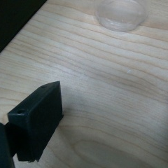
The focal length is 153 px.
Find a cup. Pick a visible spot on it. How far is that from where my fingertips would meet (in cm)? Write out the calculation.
Where the fingertips would meet: at (119, 92), depth ≈ 11.2 cm
Cup: at (121, 13), depth ≈ 14.4 cm
Forward = object depth - fingertip depth = 14.4 - 11.2 = 3.2 cm
Right of the fingertips ≈ 0.4 cm
Down from the fingertips ≈ -7.3 cm
Distance = √(forward² + right² + down²) = √(3.2² + 0.4² + (-7.3)²) = 8.0 cm
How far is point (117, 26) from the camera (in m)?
0.14
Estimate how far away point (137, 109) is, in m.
0.10
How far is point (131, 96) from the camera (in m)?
0.11
